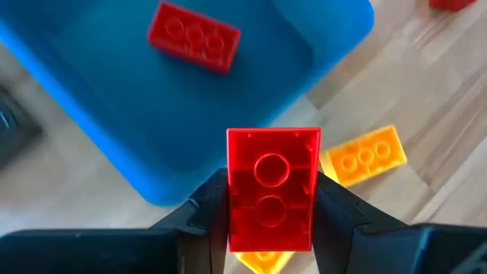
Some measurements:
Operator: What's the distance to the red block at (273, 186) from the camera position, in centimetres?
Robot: Its depth is about 9 centimetres.
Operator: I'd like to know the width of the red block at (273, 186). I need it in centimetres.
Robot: Roughly 3 centimetres.
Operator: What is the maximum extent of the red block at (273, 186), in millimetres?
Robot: 46 millimetres or so.
